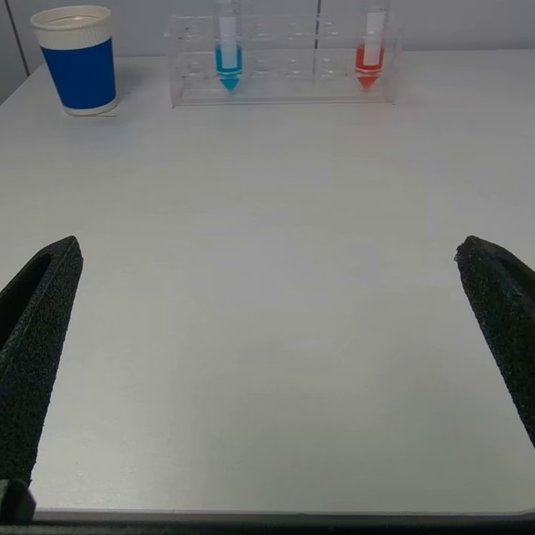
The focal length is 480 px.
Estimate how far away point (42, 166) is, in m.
0.43
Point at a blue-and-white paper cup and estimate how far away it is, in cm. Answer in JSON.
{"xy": [73, 28], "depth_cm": 44.5}
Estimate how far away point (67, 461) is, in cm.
22.0
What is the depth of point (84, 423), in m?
0.23
